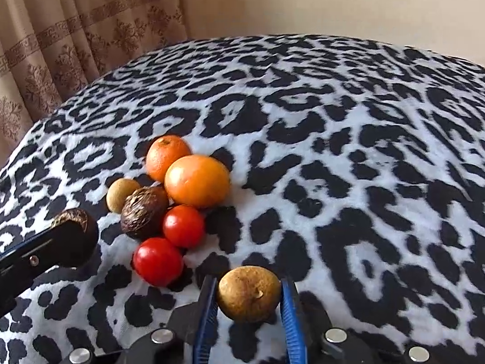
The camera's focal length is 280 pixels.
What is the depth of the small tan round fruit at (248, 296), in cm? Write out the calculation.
Actual size ≈ 2.4 cm
Edge pixels: (248, 266), (248, 322)
Apparent size = 322 − 266 = 56 px
Depth = focal length × actual size ÷ apparent size = 280 × 2.4 ÷ 56 = 12.0 cm
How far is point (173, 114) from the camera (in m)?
0.282
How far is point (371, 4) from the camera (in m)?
0.636
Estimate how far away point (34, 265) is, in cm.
10.9
